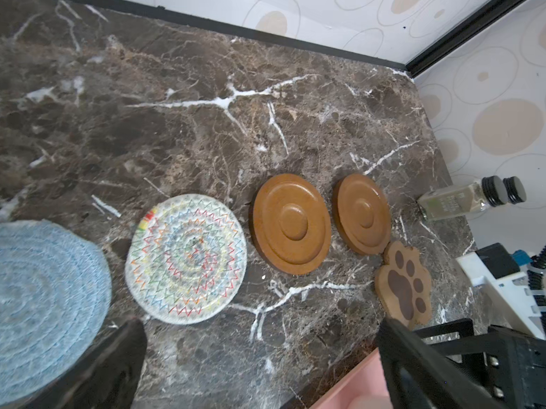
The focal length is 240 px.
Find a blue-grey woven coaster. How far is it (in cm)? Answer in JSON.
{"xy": [2, 298], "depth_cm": 15.1}
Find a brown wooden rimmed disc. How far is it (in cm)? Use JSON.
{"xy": [289, 223], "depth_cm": 27.3}
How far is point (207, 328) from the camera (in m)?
0.21
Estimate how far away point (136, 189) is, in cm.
21.0
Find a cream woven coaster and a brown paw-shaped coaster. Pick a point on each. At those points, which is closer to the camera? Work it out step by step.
Cream woven coaster: pixel (186, 257), depth ≈ 21.0 cm
Brown paw-shaped coaster: pixel (402, 282), depth ≈ 34.3 cm
Comparison: 21.0 < 34.3
Answer: cream woven coaster
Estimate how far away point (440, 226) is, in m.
0.44
